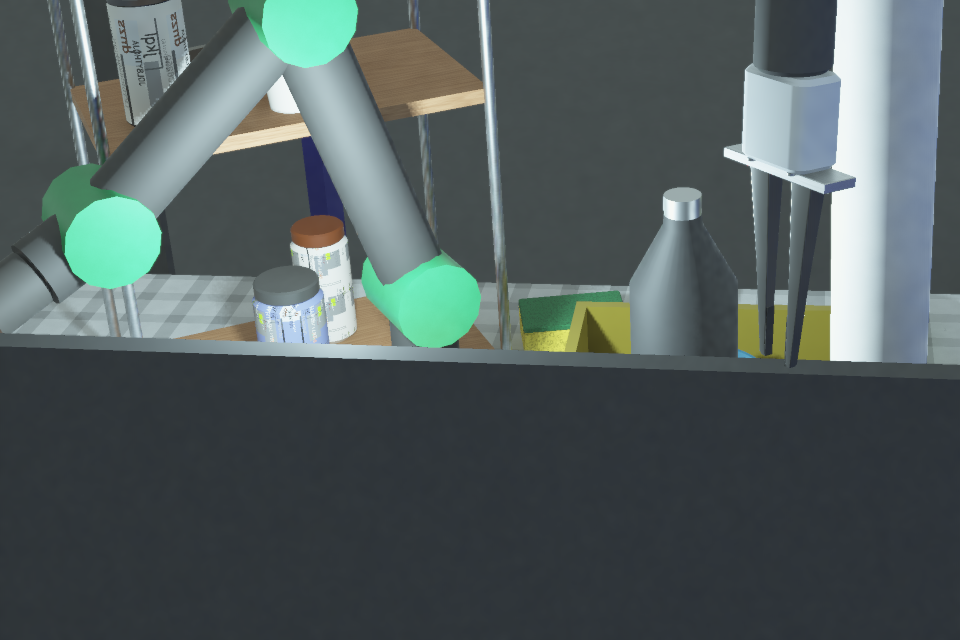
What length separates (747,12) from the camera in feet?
18.732

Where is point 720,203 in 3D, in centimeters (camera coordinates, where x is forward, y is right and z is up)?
(427.8, 61.9, 30.0)

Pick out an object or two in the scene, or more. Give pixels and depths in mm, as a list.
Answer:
- jar [331,267]: 1726 mm

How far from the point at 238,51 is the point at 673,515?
525 mm

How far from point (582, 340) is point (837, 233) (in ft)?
1.561

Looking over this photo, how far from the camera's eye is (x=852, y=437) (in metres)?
1.110

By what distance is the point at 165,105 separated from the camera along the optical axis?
138.3cm

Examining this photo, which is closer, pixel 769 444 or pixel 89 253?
pixel 769 444

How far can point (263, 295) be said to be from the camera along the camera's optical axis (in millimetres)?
1632

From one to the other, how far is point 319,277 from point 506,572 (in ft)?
1.937

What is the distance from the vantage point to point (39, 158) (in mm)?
4894

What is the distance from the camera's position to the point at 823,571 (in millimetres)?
1164

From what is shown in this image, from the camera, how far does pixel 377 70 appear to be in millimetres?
1638

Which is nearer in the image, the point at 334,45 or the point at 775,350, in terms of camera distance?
the point at 334,45

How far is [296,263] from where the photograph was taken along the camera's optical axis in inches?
68.21

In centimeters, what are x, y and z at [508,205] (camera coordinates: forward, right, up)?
(435.6, 7.5, 30.0)

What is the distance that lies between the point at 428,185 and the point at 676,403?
0.762 meters

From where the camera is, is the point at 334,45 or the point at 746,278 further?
the point at 746,278
